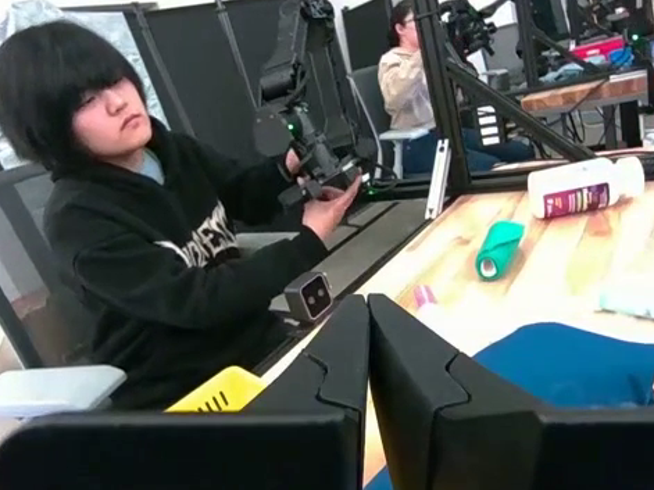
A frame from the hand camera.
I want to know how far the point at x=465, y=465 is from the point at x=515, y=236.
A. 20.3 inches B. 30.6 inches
A.
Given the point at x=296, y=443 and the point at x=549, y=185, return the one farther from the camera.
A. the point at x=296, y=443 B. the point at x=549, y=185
B.
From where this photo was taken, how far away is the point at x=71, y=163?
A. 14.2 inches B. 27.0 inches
B.
